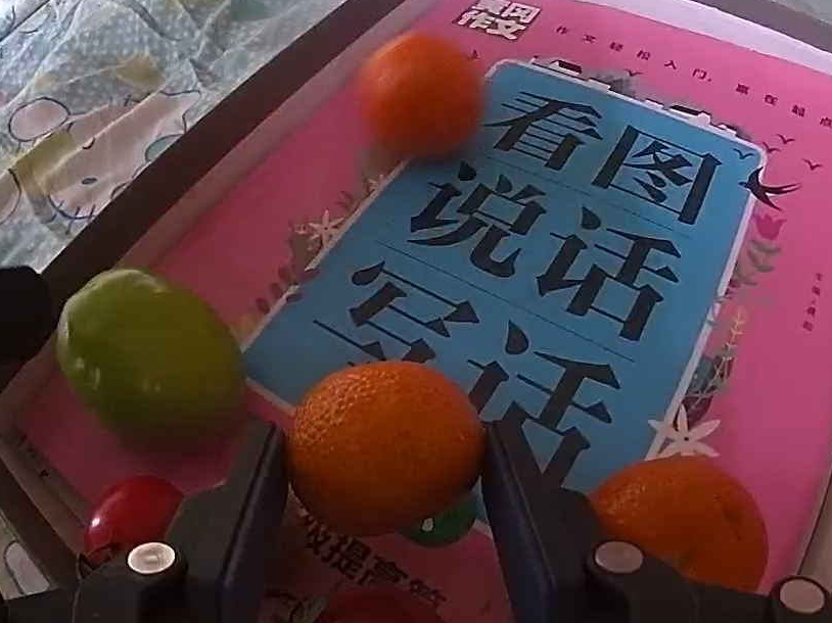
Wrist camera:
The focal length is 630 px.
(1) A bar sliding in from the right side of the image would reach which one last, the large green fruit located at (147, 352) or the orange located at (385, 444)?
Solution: The large green fruit.
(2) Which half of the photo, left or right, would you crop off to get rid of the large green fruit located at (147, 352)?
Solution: Left.
